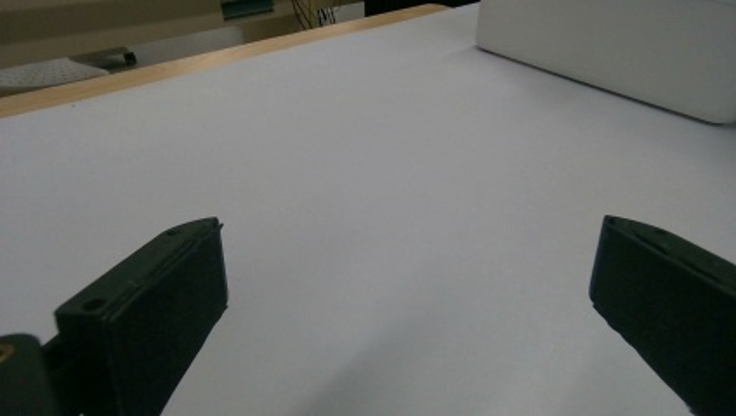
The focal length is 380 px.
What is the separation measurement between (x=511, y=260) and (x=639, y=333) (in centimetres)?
12.4

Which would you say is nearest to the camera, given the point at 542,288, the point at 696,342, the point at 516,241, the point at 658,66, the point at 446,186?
the point at 696,342

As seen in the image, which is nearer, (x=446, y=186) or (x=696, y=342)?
(x=696, y=342)

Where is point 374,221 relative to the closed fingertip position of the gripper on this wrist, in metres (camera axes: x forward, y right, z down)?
(0.106, -0.006, 0.000)

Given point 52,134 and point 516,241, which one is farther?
point 52,134

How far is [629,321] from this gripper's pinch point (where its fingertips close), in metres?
0.06

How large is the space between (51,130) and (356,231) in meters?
0.25

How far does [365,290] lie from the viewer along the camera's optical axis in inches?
7.16

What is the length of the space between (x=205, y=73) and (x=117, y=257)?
23.5cm

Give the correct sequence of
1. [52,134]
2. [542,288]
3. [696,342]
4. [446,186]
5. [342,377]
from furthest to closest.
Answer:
1. [52,134]
2. [446,186]
3. [542,288]
4. [342,377]
5. [696,342]

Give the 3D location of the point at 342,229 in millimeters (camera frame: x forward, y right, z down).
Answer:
(212, -14, 12)

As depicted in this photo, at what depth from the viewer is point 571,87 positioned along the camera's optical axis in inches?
14.81

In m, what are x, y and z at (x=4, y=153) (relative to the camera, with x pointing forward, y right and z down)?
(0.251, -0.244, -0.037)

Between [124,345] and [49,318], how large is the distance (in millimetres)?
148

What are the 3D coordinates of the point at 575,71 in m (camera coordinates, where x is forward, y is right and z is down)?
(0.378, 0.209, -0.138)

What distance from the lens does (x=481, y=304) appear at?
0.18 meters

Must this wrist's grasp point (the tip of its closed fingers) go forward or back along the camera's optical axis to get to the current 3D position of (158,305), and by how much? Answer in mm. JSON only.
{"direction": "back", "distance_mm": 48}

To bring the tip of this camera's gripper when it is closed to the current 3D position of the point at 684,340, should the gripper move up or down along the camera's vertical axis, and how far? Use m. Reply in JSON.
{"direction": "down", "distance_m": 0.017}

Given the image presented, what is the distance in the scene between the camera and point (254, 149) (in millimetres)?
269

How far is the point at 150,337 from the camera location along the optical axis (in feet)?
0.21

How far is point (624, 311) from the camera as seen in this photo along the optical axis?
0.08 m

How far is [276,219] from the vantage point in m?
0.22

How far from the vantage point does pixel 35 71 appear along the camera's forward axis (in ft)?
4.51

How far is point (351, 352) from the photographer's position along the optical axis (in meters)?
0.16

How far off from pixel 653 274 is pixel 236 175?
225 mm

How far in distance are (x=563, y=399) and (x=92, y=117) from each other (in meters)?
0.36

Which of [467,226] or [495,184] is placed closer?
[467,226]
